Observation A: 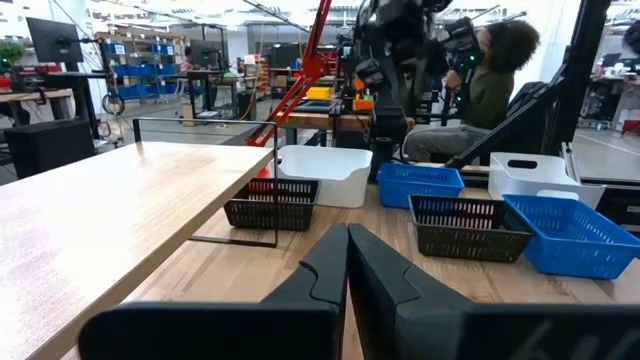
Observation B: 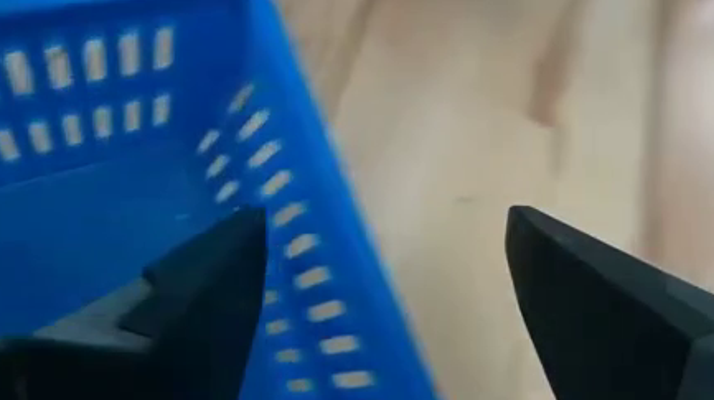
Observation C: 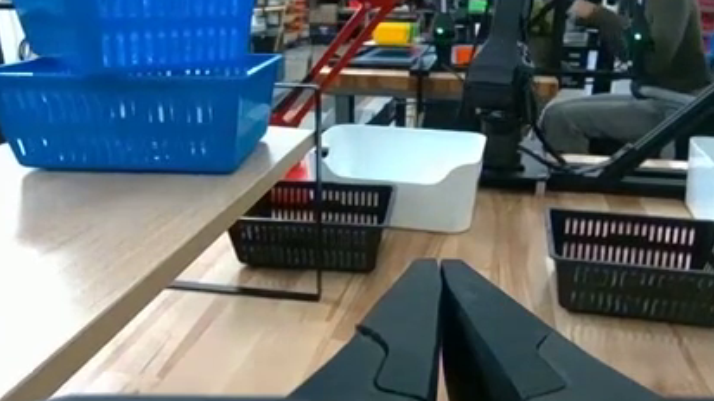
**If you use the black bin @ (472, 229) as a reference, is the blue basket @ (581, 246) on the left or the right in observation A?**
right

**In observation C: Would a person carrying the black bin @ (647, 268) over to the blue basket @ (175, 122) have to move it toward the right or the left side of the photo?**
left

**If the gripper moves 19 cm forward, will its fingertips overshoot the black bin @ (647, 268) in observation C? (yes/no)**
no

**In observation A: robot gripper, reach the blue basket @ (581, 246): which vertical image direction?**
down

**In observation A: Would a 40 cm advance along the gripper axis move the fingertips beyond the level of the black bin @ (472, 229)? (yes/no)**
yes

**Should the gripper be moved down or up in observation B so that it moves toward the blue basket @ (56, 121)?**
up

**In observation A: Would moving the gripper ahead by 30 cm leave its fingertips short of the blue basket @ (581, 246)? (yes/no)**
no

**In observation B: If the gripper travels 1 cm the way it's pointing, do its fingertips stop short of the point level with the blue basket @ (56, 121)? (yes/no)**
yes

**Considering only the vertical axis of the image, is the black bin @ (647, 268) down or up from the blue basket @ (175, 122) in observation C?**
down

